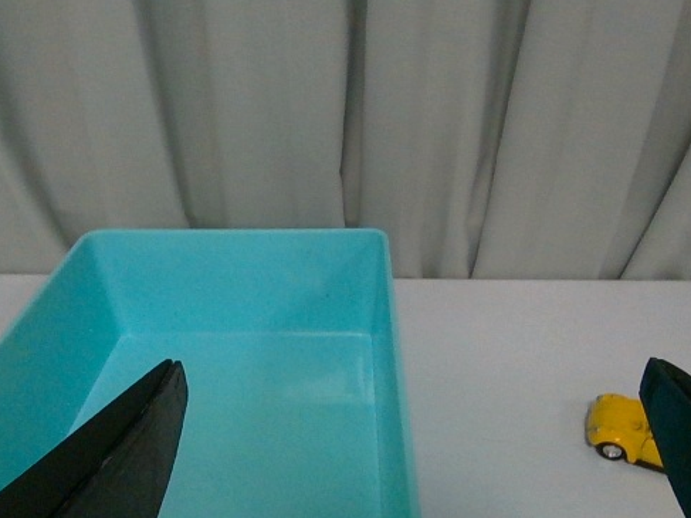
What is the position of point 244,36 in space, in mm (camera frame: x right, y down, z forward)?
(-76, -169, 425)

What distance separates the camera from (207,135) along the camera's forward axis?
0.48m

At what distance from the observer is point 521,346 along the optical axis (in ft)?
1.59

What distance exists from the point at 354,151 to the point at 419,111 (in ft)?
0.22

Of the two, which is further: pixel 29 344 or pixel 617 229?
pixel 617 229

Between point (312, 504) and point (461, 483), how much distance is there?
3.91 inches

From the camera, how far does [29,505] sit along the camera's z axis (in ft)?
0.22

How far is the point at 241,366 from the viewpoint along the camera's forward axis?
46.2 centimetres

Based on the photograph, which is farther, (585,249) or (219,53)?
(585,249)

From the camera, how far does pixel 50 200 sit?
1.744ft

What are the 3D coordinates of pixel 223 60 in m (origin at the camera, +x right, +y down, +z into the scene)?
(-0.095, -0.155, 0.438)

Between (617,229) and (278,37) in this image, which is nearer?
(278,37)

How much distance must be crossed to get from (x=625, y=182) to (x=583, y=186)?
35mm

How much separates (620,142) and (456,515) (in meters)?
0.32

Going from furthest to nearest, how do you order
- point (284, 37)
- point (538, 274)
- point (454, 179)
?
point (538, 274)
point (454, 179)
point (284, 37)

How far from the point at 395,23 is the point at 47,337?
0.33 metres

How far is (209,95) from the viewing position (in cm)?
46.3

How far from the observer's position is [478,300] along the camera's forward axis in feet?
1.77

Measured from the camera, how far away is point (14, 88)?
470 mm

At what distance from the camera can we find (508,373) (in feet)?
1.51

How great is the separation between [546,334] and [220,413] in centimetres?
28.5

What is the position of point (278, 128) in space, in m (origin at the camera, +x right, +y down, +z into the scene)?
(-0.055, -0.108, 0.469)

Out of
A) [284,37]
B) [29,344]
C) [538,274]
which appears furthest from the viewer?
[538,274]
